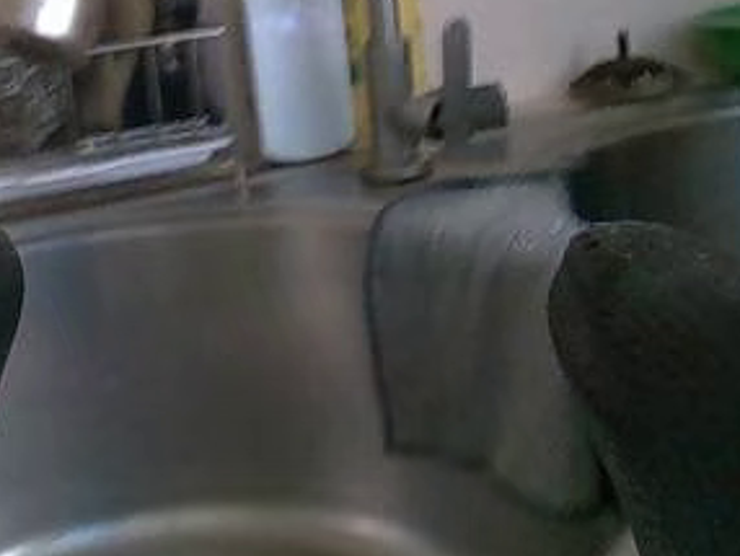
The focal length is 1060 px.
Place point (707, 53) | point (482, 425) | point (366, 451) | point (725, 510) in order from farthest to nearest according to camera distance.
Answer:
point (707, 53)
point (366, 451)
point (482, 425)
point (725, 510)

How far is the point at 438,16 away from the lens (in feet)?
2.310

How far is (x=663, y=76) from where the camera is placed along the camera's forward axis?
733 millimetres

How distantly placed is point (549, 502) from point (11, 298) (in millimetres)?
396

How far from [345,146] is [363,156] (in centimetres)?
1.9

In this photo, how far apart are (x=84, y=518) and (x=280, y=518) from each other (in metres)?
0.099

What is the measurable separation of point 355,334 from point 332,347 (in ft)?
0.053

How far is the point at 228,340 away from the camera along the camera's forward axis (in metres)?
0.561

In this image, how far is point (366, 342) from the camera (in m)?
0.537

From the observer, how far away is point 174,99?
1.927ft

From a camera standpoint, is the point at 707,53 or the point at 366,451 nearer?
the point at 366,451

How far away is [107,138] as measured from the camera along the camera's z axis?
1.877 feet

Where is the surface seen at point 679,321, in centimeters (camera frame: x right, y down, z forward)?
(2.4, 0.3, 9.1)

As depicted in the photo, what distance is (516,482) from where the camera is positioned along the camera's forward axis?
488 mm

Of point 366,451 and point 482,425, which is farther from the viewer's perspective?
point 366,451

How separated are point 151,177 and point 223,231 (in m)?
0.059

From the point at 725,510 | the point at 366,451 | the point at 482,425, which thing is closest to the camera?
the point at 725,510

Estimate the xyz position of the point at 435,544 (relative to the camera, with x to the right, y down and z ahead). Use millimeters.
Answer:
(29, 123, 542)

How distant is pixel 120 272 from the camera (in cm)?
55.4

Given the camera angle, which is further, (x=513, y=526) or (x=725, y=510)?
(x=513, y=526)

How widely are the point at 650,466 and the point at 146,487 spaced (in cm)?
50.2

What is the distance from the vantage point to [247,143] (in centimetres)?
62.0

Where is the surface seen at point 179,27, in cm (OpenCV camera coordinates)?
(-10.6, -14.0, 60.1)
